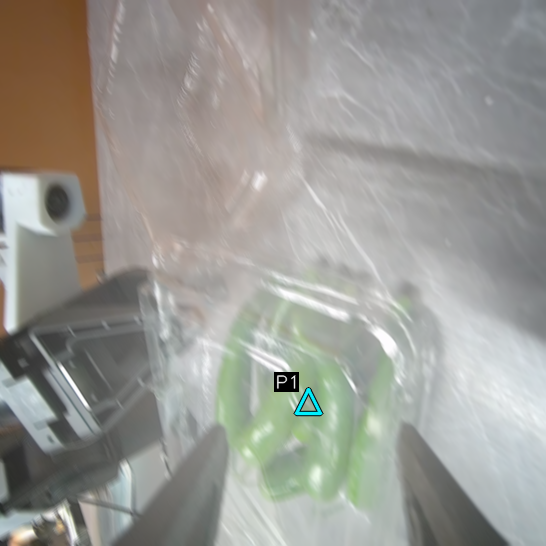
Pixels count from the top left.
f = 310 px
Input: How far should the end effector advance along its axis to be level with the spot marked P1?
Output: About 3.9 centimeters
